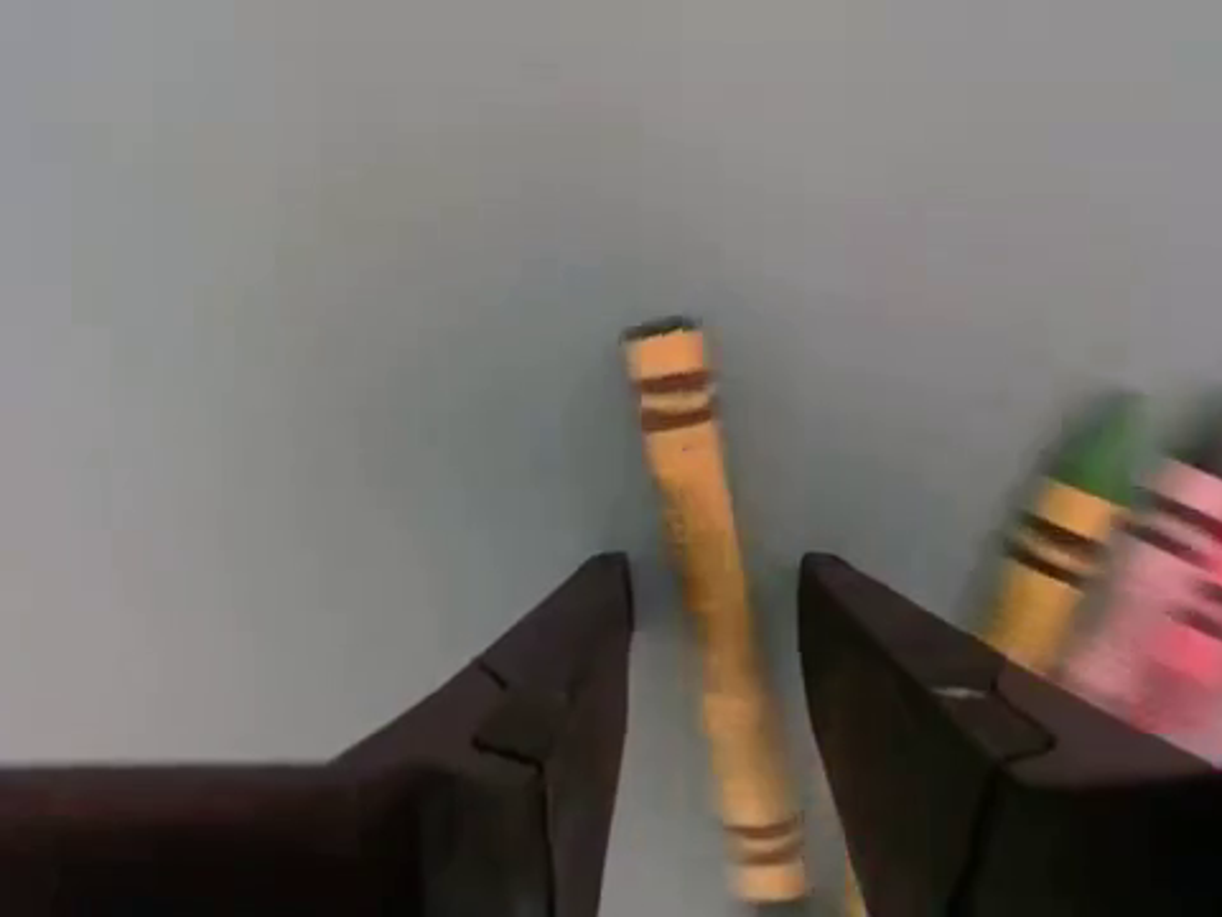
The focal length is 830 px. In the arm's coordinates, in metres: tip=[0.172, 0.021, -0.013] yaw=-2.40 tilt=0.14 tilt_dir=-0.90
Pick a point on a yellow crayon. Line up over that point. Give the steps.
Yellow crayon: pixel (693, 485)
Going straight down, the gripper lands at: (718, 593)
Offset right in the picture ≈ -0.004 m
Offset up in the picture ≈ 0.016 m
Picture right, in the arm's axes = (cos(yaw), sin(yaw)) = (cos(-2.40), sin(-2.40)) = (-0.737, -0.675)
Picture up, in the arm's axes = (-sin(yaw), cos(yaw)) = (0.675, -0.737)
Move = offset right × picture right + offset up × picture up = -0.004 × (-0.737, -0.675) + 0.016 × (0.675, -0.737) = (0.014, -0.009) m
Goal = tip + move = (0.172, 0.021) + (0.014, -0.009) = (0.186, 0.012) m
Distance to move = √(0.014² + (-0.009)²) = 0.017 m
Lined up before moving (within 0.02 m)? 0.017 < 0.02, so yes
